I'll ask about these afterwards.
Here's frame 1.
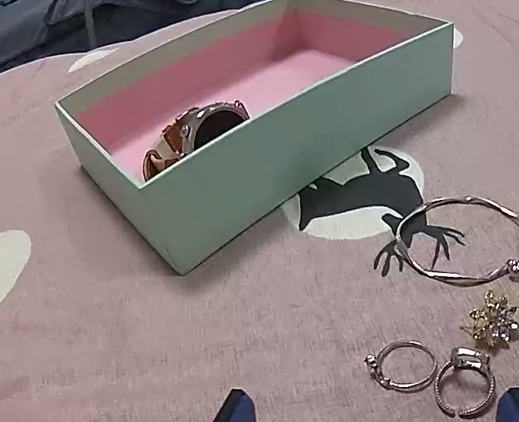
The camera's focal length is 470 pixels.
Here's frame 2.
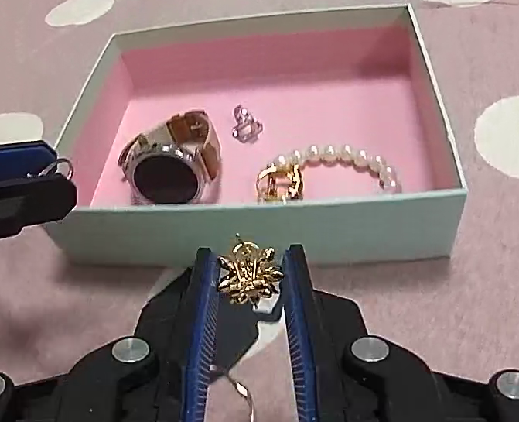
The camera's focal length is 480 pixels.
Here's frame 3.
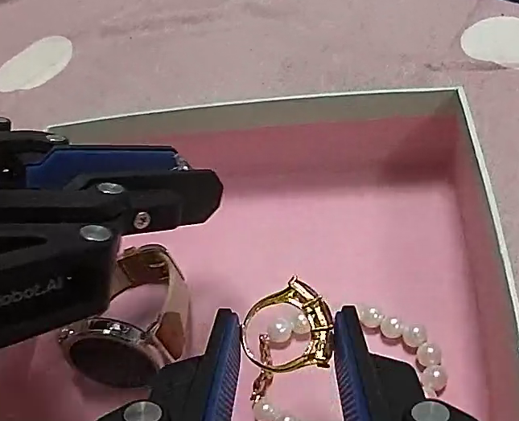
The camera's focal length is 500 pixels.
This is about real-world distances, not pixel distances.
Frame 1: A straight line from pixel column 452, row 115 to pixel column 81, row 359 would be 226 millimeters long.
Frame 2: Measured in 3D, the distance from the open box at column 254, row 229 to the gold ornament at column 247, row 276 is 72 millimeters.
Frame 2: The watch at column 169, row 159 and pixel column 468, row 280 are 155 millimeters apart.
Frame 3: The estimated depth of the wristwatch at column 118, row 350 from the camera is 168 millimeters.
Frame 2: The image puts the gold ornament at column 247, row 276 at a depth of 131 millimeters.
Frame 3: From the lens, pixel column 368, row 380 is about 89 millimeters away.
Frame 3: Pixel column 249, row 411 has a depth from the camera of 175 millimeters.
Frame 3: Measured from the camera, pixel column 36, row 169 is 142 millimeters away.
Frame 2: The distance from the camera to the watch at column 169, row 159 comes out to 234 millimeters.
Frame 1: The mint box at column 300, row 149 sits 213 millimeters from the camera.
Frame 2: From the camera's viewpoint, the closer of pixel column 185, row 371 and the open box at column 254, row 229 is pixel column 185, row 371.
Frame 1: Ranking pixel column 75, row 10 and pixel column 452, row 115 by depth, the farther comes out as pixel column 75, row 10.
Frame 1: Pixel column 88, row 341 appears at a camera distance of 172 millimeters.
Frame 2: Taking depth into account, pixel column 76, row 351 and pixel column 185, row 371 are 159 millimeters apart.
